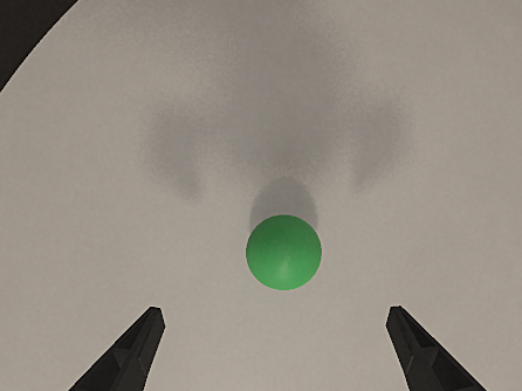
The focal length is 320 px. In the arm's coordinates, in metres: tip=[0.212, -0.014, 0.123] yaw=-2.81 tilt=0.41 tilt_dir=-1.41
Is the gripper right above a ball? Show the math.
Ball: at (283, 252)
Where the gripper would land: (266, 279)
Gap right in the picture ≈ 0.005 m
Gap up in the picture ≈ 0.018 m
Picture right, in the arm's axes = (cos(yaw), sin(yaw)) = (cos(-2.81), sin(-2.81)) = (-0.946, -0.326)
Picture up, in the arm's axes = (-sin(yaw), cos(yaw)) = (0.326, -0.946)
Move = gap right · picture right + gap up · picture up = 0.005 · (-0.946, -0.326) + 0.018 · (0.326, -0.946) = (0.001, -0.019) m
New position = tip + move = (0.212, -0.014) + (0.001, -0.019) = (0.213, -0.033) m
Distance to move = √(0.001² + (-0.019)²) = 0.019 m
Lined up (within 0.02 m)? 0.019 < 0.02, so yes
